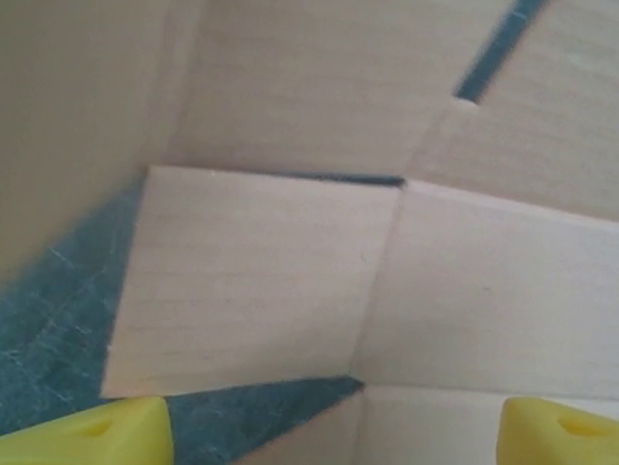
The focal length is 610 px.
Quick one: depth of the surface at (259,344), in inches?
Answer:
3.9 inches
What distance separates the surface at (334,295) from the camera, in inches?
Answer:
4.0 inches
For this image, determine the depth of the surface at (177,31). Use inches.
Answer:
2.9 inches
